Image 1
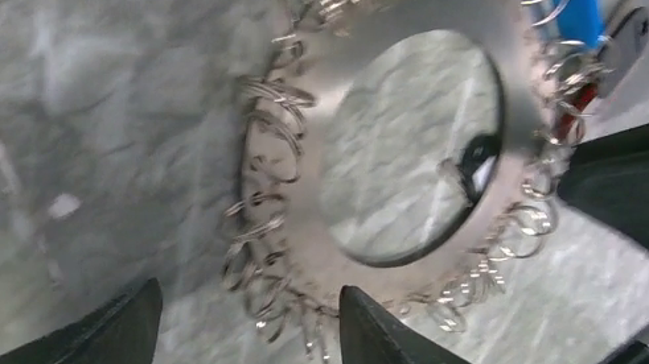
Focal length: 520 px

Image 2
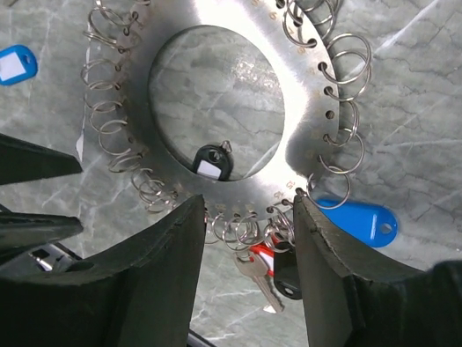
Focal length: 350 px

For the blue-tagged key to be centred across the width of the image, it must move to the left.
